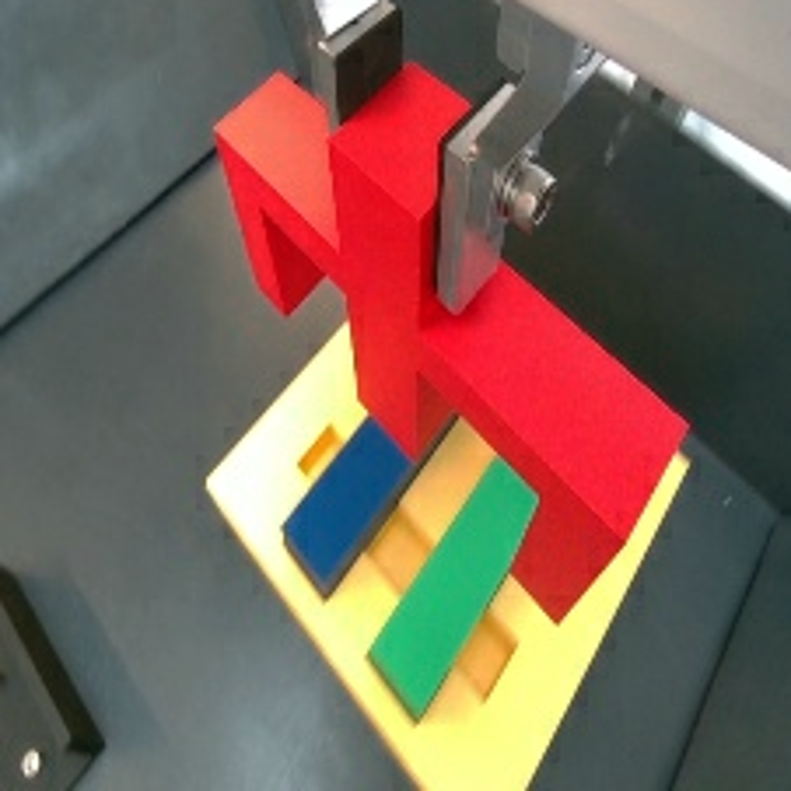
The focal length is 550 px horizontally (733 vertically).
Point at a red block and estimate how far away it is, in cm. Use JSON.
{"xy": [586, 435], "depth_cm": 13.1}
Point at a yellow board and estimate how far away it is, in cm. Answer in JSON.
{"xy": [491, 722], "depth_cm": 30.3}
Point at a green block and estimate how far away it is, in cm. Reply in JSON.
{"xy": [428, 631], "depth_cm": 29.4}
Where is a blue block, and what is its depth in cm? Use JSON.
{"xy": [341, 516], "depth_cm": 31.8}
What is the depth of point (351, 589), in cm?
33.0
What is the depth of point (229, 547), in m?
0.391
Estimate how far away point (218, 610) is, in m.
0.374
